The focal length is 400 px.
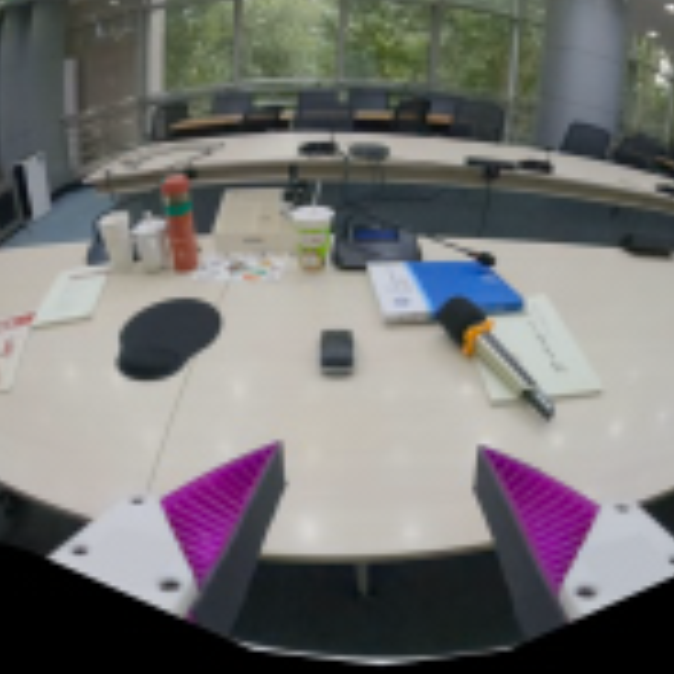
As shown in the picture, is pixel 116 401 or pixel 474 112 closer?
pixel 116 401

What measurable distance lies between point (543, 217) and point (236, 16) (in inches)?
187.64

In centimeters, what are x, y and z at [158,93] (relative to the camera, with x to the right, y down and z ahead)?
(-266.2, -332.4, 449.3)

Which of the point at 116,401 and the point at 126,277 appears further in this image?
the point at 126,277

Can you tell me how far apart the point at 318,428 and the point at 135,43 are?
5.90 m

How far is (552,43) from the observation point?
2924 millimetres

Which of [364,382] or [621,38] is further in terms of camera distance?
[621,38]

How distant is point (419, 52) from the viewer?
4.42 meters

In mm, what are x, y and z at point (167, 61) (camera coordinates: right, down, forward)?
(-2532, -3731, 4250)

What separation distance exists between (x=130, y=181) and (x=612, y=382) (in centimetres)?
231.5

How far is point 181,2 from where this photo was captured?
3.69 metres

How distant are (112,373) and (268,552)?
41.7 cm

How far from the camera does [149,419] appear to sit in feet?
1.78

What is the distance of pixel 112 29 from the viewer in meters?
3.56

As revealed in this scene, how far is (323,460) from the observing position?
49.7 centimetres

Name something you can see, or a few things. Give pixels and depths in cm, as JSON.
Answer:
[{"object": "cup", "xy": [181, 236], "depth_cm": 85.0}, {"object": "blue book", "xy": [405, 286], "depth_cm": 79.6}, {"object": "small dark mouse", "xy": [332, 350], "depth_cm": 63.1}]

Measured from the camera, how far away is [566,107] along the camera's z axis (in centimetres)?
311.1

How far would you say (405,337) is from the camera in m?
0.71
